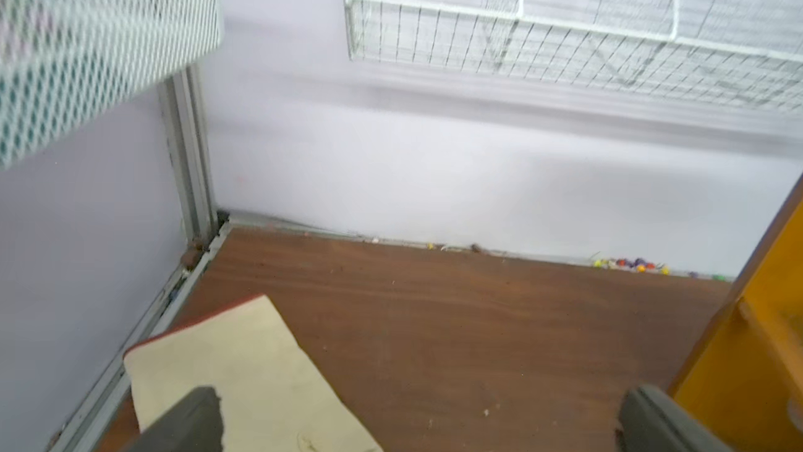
Relative to my fingers, the cream glove is on my left.
The fingertips would draw even with the cream glove after a forward move of 0.132 m.
